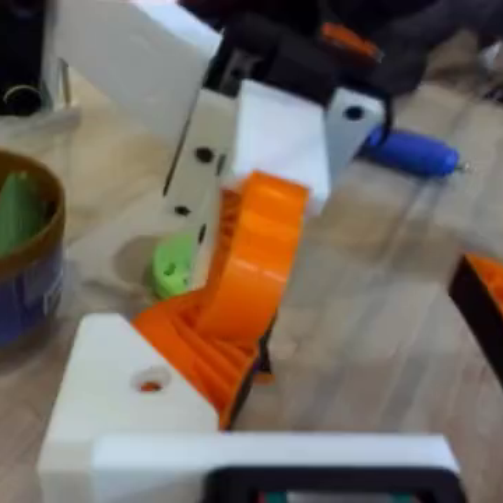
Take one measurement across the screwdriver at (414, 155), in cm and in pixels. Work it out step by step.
Actual span ~ 4.6 cm
Edge pixels: (410, 172), (421, 134)
Span in pixels = sqrt((421 - 410)**2 + (172 - 134)**2) = 40 px
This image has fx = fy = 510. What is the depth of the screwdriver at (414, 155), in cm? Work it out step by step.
Distance from the camera = focal length * actual span / span in pixels = 510 * 4.6 / 40 = 58.6 cm
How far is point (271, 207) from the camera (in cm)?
15.0
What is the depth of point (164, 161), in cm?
58.7
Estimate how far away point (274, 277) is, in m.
0.146
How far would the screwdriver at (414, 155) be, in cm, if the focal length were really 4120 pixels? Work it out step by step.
Distance from the camera = focal length * actual span / span in pixels = 4120 * 4.6 / 40 = 473.8 cm
